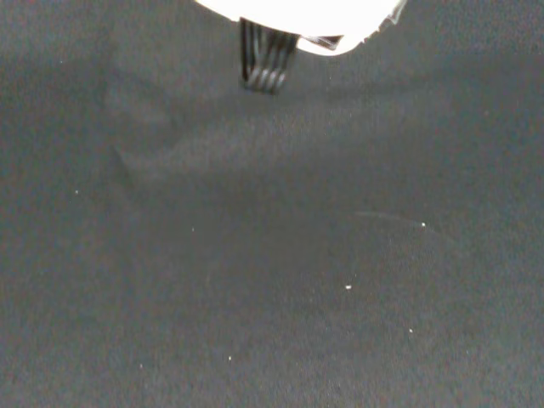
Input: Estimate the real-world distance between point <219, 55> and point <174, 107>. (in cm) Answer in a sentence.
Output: Measured point to point, point <219, 55> and point <174, 107> are 3.5cm apart.
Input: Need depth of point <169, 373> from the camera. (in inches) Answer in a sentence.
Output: Point <169, 373> sits 10.2in from the camera.
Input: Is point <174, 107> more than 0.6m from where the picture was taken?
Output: No.
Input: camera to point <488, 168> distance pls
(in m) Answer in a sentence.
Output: Point <488, 168> lies at roughly 0.245m from the camera.
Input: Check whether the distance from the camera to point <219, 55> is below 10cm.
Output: No.
